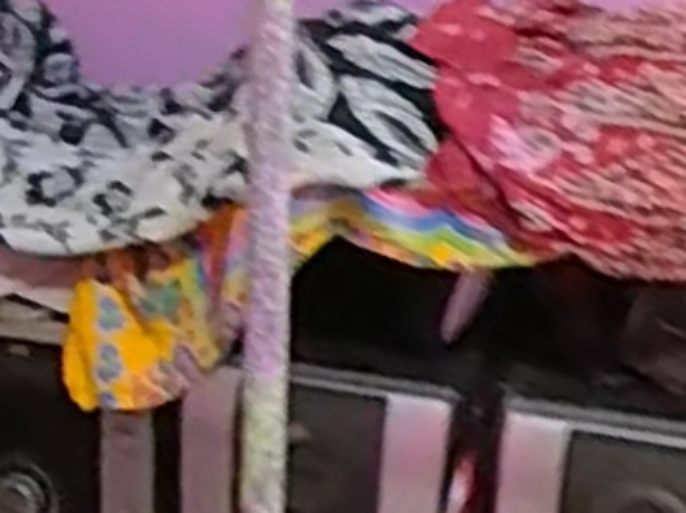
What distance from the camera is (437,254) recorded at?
3.192ft

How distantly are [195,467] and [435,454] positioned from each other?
0.190 m

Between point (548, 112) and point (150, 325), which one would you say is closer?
point (548, 112)

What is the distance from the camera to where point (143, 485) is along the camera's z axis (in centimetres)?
112.9

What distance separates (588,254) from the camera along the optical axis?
929 millimetres

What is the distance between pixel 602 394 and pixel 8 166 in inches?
19.84

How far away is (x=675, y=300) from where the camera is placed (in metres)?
1.044

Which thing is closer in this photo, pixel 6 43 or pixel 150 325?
pixel 150 325

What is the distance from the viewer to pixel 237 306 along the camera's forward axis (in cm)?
101.5

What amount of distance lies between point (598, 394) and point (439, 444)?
12.1 cm

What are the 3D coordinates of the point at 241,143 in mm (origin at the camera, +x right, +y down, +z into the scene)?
(-74, -82, 1014)

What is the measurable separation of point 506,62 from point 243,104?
189mm

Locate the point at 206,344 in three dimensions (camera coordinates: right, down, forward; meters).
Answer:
(-0.101, 0.065, 1.037)

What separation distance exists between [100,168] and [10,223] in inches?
3.32

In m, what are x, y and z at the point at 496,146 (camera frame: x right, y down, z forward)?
(0.103, -0.074, 0.959)

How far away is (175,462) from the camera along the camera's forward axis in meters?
1.099

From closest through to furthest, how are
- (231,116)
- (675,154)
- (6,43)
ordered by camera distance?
1. (675,154)
2. (231,116)
3. (6,43)

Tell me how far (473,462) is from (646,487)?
0.396 feet

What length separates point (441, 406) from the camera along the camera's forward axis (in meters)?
1.004

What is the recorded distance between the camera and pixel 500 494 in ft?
3.269

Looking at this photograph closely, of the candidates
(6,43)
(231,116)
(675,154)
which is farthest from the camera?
(6,43)

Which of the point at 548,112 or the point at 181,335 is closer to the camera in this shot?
the point at 548,112

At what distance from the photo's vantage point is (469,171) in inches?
37.75
